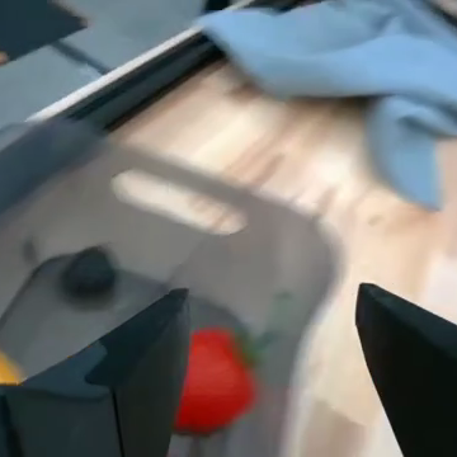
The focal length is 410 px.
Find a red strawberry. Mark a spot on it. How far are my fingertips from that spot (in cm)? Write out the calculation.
Where the fingertips would meet: pixel (272, 304), depth ≈ 11.0 cm
Red strawberry: pixel (220, 381), depth ≈ 16.7 cm
Forward = object depth - fingertip depth = 16.7 - 11.0 = 5.7 cm
Right of the fingertips ≈ -1.6 cm
Down from the fingertips ≈ 4.1 cm
Distance = sqrt(forward^2 + right^2 + down^2) = sqrt(5.7^2 + (-1.6)^2 + 4.1^2) = 7.2 cm
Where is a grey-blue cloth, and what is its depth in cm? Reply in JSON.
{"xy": [338, 48], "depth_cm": 36.0}
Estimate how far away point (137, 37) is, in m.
1.848
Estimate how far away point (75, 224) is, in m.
0.205
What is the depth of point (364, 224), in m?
0.291
